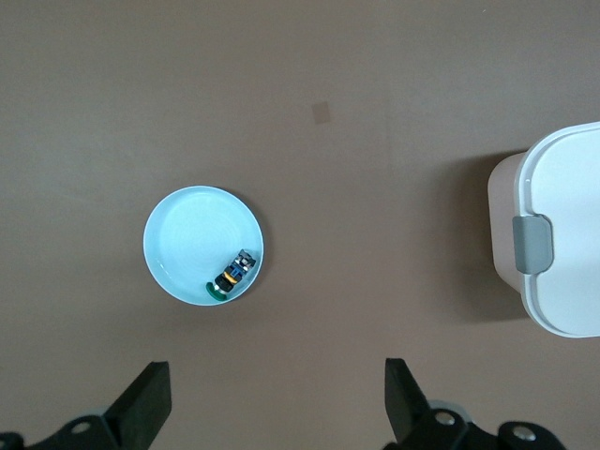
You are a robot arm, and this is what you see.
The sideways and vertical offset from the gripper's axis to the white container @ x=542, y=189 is 0.26 m right and 0.08 m up.
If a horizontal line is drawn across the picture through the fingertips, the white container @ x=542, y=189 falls above it.
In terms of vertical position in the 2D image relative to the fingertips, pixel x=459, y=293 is further up.
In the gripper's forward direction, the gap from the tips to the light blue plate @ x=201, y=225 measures 0.40 m.
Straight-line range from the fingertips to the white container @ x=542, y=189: 0.36 m.
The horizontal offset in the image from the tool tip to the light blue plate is 0.15 m left.
